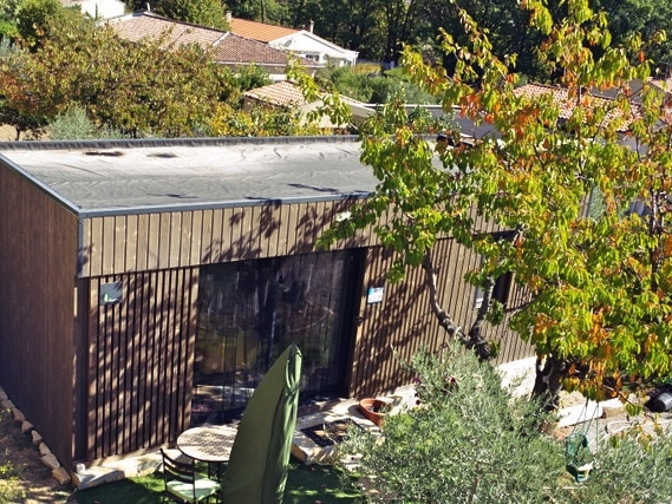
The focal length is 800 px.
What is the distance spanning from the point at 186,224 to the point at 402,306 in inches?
155

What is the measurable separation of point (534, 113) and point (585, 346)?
104 inches

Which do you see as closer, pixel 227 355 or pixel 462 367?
pixel 462 367

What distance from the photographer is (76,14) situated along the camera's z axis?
34.4 meters

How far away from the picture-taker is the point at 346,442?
759 cm

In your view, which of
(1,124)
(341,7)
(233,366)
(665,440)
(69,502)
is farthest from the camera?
(341,7)

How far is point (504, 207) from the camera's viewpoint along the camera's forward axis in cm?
893

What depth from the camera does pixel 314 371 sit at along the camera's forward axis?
1138 cm

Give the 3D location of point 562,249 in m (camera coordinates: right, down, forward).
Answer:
(2.36, -0.02, 8.35)

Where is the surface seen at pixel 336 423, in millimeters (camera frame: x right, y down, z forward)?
(0, 2363, 11086)

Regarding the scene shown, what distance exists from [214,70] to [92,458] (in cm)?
1630

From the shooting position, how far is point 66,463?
30.6 feet

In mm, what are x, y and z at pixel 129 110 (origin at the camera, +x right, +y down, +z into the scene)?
(-5049, -3463, 19636)

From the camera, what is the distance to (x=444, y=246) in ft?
39.5

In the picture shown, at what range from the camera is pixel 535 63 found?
5160 centimetres

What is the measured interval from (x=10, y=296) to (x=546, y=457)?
24.0ft

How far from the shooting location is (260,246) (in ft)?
32.3

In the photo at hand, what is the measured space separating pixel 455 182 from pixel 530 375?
5433mm

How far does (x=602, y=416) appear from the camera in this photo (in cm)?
1259

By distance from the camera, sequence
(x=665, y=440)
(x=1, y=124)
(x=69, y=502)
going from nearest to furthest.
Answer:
1. (x=665, y=440)
2. (x=69, y=502)
3. (x=1, y=124)

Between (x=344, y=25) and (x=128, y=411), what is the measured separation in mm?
64362

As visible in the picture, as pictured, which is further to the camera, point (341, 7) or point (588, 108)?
point (341, 7)

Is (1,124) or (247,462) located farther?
(1,124)
